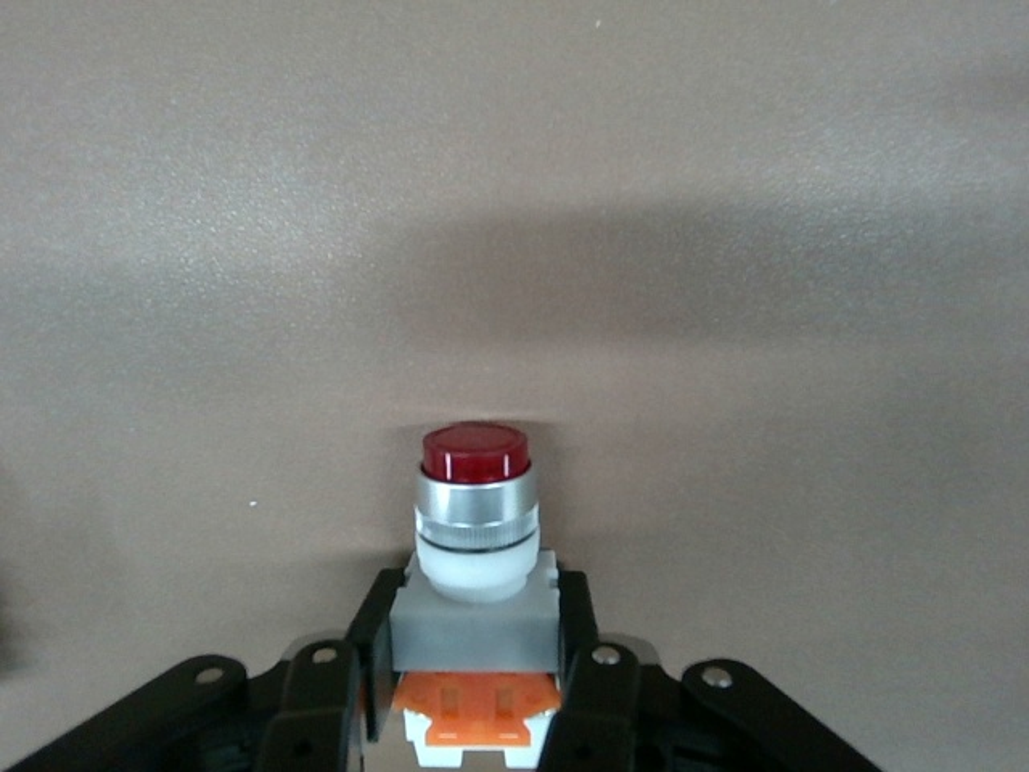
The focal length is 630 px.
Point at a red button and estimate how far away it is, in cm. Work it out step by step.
Location: (473, 451)
Opposite edges: (423, 452), (528, 452)
Span in the image = 528 - 423 = 105 px
Actual span ≈ 2.3 cm
Depth = focal length × actual span / span in the image = 630 × 2.3 / 105 = 13.8 cm
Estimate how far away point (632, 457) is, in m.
0.156
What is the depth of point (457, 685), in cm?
13.6
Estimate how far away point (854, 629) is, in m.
0.168
